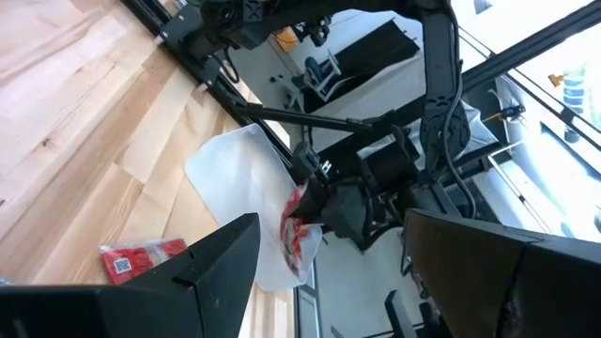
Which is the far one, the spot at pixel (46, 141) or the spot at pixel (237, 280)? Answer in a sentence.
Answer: I think the spot at pixel (46, 141).
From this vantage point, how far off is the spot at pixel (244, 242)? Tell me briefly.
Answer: 4 in from the camera.
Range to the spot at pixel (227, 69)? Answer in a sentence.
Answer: It's 24 in away.
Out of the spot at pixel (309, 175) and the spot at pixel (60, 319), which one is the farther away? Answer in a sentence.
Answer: The spot at pixel (309, 175), it's more distant.
